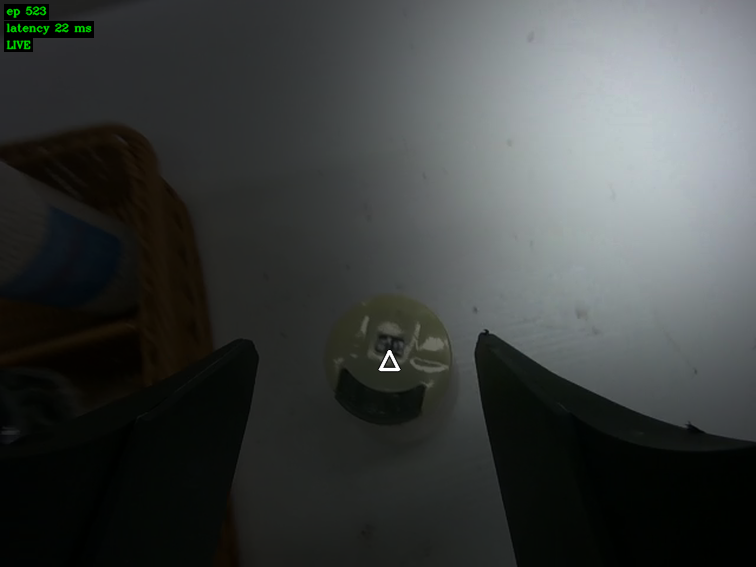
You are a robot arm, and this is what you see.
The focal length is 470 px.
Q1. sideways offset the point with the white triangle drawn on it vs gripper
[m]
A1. right by 0.008

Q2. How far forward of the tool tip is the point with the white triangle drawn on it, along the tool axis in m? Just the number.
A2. 0.007

